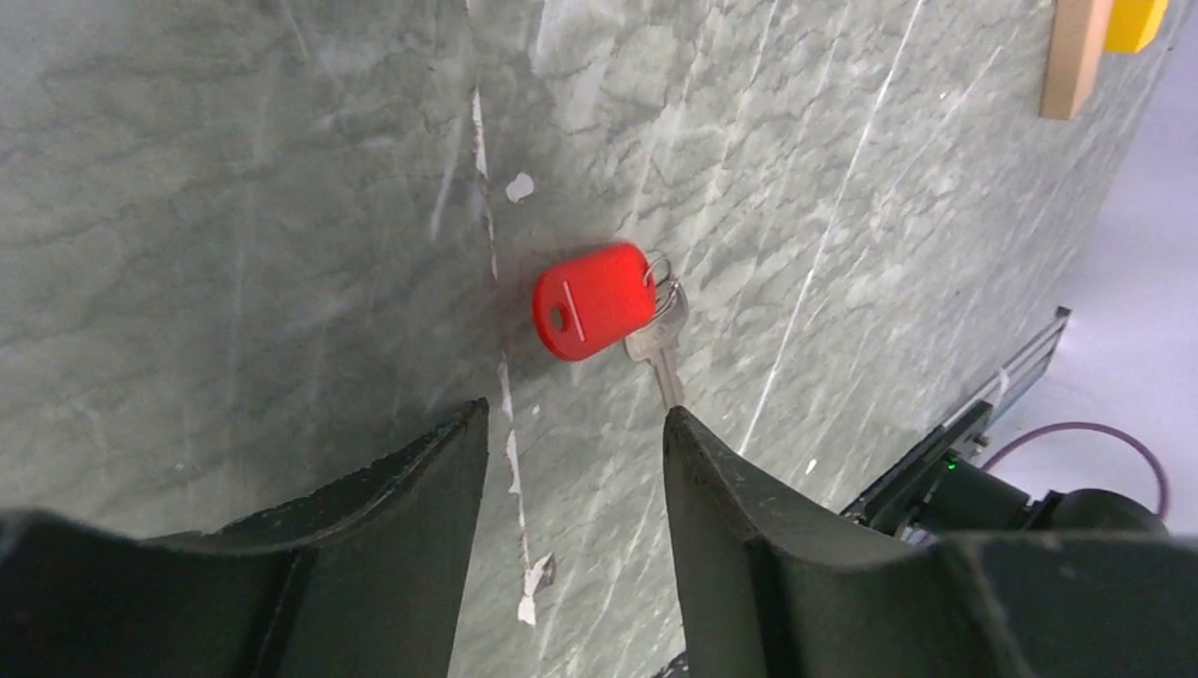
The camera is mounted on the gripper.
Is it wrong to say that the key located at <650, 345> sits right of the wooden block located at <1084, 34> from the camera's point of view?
yes
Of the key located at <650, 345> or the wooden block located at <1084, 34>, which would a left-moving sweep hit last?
the key
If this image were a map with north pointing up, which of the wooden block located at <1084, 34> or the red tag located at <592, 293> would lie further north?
the wooden block
